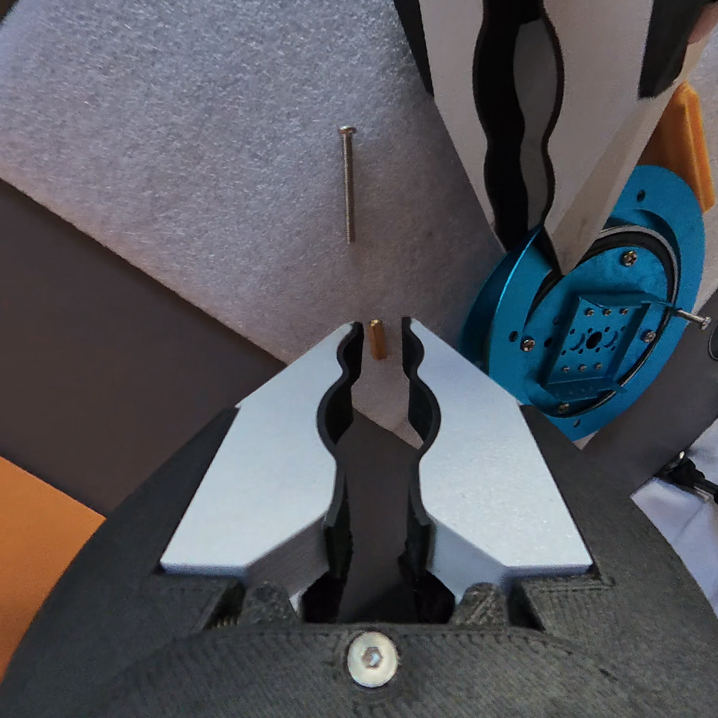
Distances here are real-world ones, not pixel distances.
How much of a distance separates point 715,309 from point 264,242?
0.852 feet

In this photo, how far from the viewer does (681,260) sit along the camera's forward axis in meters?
0.175

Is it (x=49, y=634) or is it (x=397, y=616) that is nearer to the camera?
(x=49, y=634)

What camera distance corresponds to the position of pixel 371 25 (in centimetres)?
13.7

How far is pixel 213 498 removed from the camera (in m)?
0.076

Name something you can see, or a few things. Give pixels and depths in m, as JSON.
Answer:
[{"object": "small brass standoff", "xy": [376, 339], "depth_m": 0.170}, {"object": "long steel screw", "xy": [347, 183], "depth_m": 0.149}, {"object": "dark table", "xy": [16, 296], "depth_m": 0.135}, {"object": "assembly", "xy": [585, 329], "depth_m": 0.165}]

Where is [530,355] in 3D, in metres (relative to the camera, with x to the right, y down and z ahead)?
(0.068, -0.001, 0.165)

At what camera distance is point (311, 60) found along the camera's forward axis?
13.6cm

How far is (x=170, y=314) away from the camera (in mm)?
150

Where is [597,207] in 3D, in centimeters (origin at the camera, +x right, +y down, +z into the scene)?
(6.9, -4.4, 11.9)

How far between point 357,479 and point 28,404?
126mm

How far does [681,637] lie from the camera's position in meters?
0.052

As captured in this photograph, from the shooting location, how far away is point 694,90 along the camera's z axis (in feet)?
0.591

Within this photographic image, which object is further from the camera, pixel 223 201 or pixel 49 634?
pixel 223 201

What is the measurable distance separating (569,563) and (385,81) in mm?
150

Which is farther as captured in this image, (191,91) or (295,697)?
(191,91)

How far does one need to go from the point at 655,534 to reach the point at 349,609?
0.652ft

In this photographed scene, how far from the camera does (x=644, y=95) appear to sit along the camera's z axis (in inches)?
3.58
